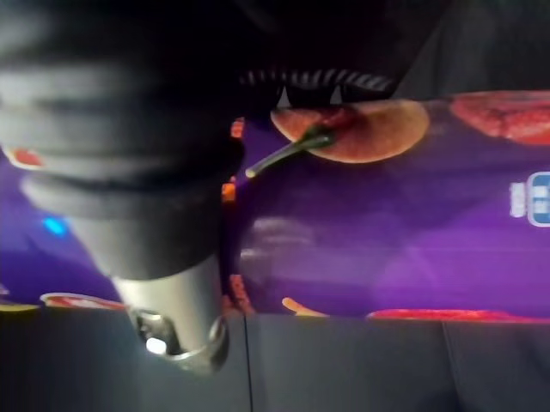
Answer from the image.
The purple chips can at (387, 215) and the spot at pixel (307, 158) sit about 2.7 centimetres from each other.
From the lens, the spot at pixel (378, 313) is about 7.7 centimetres away.
As the crow flies, the spot at pixel (313, 198) to the spot at pixel (234, 172) is 2.4 centimetres.
In camera coordinates, the spot at pixel (234, 172) has a depth of 6.3 centimetres.
Measured from the camera, the spot at pixel (307, 158) is 7.4 centimetres away.
The range from the camera to the purple chips can at (387, 215) is 6.9 centimetres.
The actual distance between the spot at pixel (390, 114) and the spot at pixel (505, 218) is close to 4.0 centimetres.
